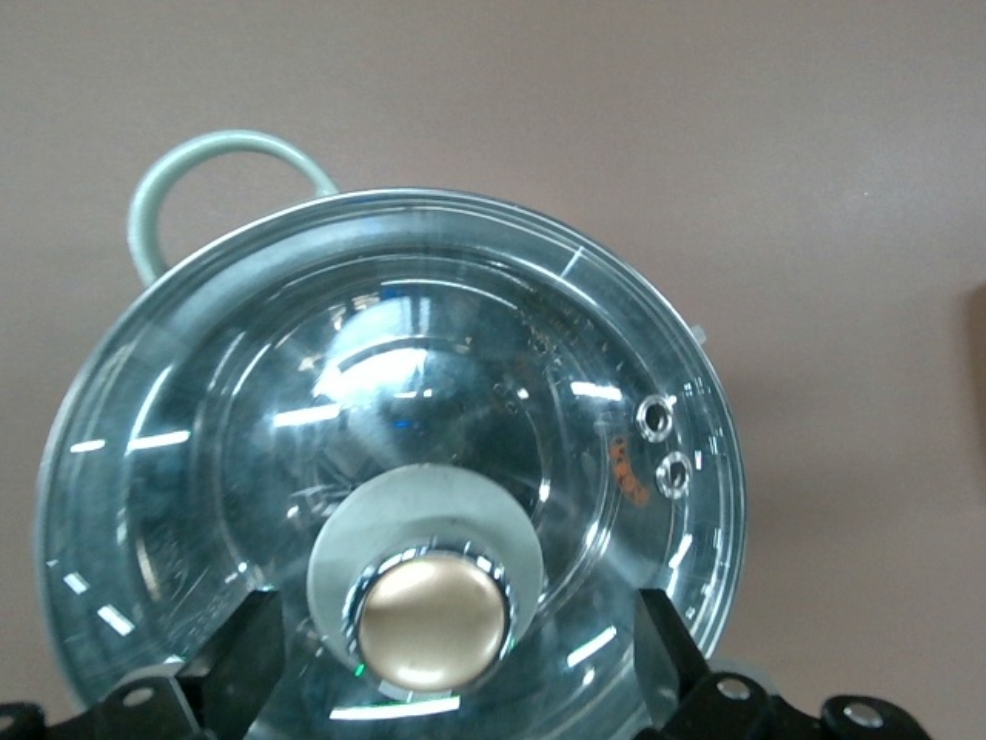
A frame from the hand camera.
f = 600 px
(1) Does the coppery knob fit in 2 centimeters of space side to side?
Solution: nope
